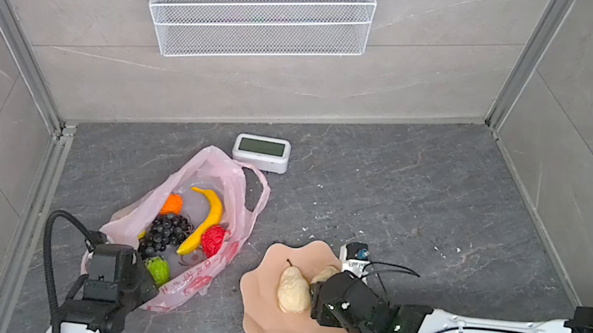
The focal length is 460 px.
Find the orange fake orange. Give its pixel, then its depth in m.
(173, 205), 1.006 m
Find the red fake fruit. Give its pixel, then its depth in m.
(211, 238), 0.933 m
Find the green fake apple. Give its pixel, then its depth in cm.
(159, 268), 89.5 cm
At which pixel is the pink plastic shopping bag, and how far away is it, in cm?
(240, 192), 94.9 cm
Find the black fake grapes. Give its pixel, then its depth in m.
(165, 231), 0.960 m
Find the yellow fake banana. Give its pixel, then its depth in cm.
(211, 221), 100.0 cm
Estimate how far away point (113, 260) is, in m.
0.662
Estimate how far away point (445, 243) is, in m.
1.005
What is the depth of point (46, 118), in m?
1.226
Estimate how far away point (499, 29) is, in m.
1.059
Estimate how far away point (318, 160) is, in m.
1.157
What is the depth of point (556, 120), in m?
1.037
